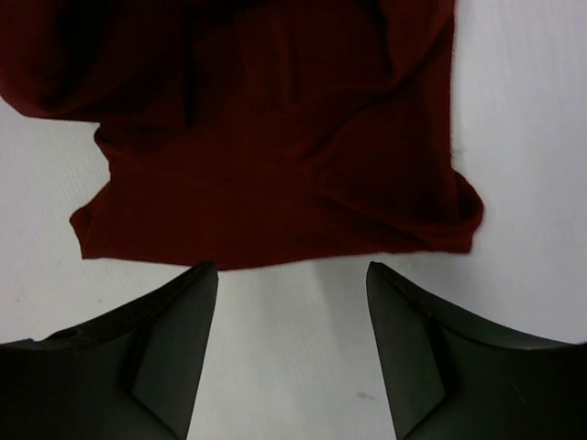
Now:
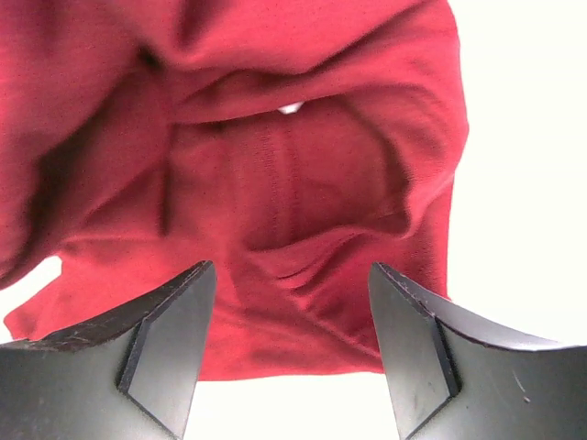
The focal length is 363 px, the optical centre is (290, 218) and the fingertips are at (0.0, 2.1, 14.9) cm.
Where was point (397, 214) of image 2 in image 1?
[384, 61]
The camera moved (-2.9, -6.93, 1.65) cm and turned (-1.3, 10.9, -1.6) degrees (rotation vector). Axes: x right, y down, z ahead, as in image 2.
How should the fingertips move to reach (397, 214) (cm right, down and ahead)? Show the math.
Match in image 1: (384, 61)
Lens distortion: small
Corrected for the turn = (384, 61) rotated by (1.3, -10.9, 1.6) degrees = (318, 58)
Shift in y = 58 − 214 = -156 px
Pixels from centre = 58 − 218 = -160 px
Depth = (focal length × move down − pixels from centre × move ahead) ÷ shift = (363 × (-6.93) − (-160) × 1.65) ÷ (-156) = (-2515.59 − (-264)) ÷ (-156) = -2251.59 ÷ (-156) = 14.4 cm
Right of the camera = (x − centre x) × depth ÷ focal length = (397 − 290) × 14.4 ÷ 363 = 4.2 cm
Down from the camera = (y − centre y) × depth ÷ focal length = (214 − 218) × 14.4 ÷ 363 = -0.2 cm
From the fingertips = (right, down, depth) − fingertips = (4.2, -0.2, 14.4) − (0.0, 2.1, 14.9) = (4.2, -2.3, -0.5) cm
Between the fingers? maybe
